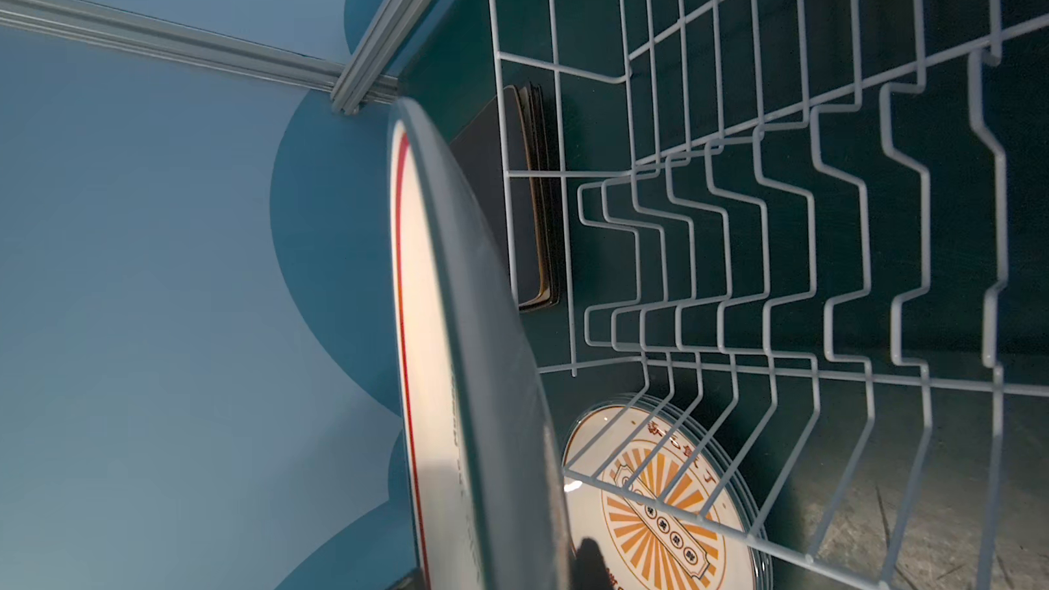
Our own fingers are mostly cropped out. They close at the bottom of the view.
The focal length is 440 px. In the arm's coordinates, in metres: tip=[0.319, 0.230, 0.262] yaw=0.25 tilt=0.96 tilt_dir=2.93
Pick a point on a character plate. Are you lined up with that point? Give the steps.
Character plate: pixel (480, 363)
Where the gripper would land if lowered straight down: (884, 384)
Error right in the picture ≈ 0.006 m, ignoring height (the point only appears left of the landing spot because of the viewpoint)
Error up in the picture ≈ 0.045 m
Picture right, in the arm's axes = (cos(yaw), sin(yaw)) = (cos(0.25), sin(0.25)) = (0.969, 0.247)
Picture up, in the arm's axes = (-sin(yaw), cos(yaw)) = (-0.247, 0.969)
Move = error right · picture right + error up · picture up = 0.006 · (0.969, 0.247) + 0.045 · (-0.247, 0.969) = (-0.005, 0.045) m
Goal = tip + move = (0.319, 0.230) + (-0.005, 0.045) = (0.314, 0.275) m
Length of the move = √((-0.005)² + 0.045²) = 0.045 m
Lined up (within 0.02 m)? 0.045 ≥ 0.02, so no
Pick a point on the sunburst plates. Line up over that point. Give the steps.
Sunburst plates: pixel (668, 532)
Where the gripper would land if lowered straight down: (884, 384)
Error right in the picture ≈ -0.138 m
Error up in the picture ≈ -0.144 m
Picture right, in the arm's axes = (cos(yaw), sin(yaw)) = (cos(0.25), sin(0.25)) = (0.969, 0.247)
Picture up, in the arm's axes = (-sin(yaw), cos(yaw)) = (-0.247, 0.969)
Move = error right · picture right + error up · picture up = -0.138 · (0.969, 0.247) + (-0.144) · (-0.247, 0.969) = (-0.098, -0.174) m
Goal = tip + move = (0.319, 0.230) + (-0.098, -0.174) = (0.221, 0.056) m
Length of the move = √((-0.098)² + (-0.174)²) = 0.200 m
Lined up before the move (within 0.02 m)? 0.200 ≥ 0.02, so no
